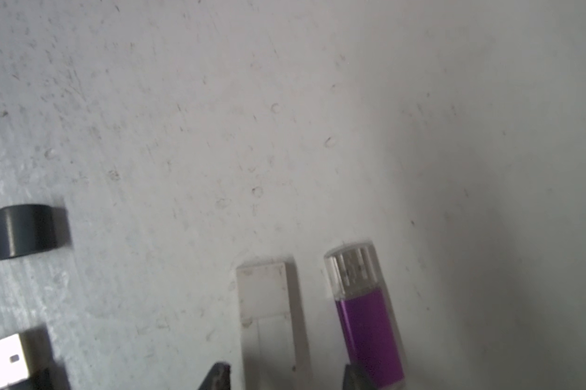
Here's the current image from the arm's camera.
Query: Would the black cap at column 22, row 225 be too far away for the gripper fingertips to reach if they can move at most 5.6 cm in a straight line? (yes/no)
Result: yes
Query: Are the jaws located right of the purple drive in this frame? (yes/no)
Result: no
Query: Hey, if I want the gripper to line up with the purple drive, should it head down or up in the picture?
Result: up
